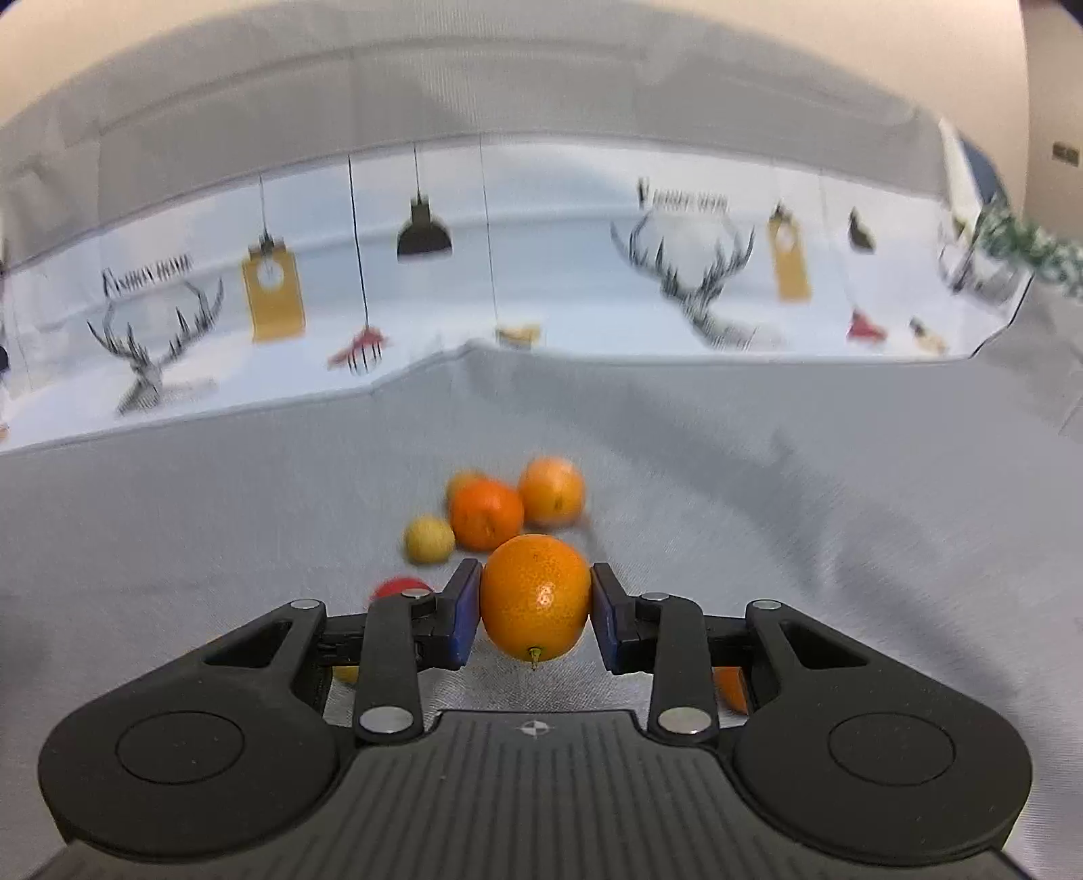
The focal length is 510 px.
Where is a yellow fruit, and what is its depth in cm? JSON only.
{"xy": [428, 539], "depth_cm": 23.7}
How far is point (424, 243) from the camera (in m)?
0.469
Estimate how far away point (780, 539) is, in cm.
24.1
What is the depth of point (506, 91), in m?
0.429
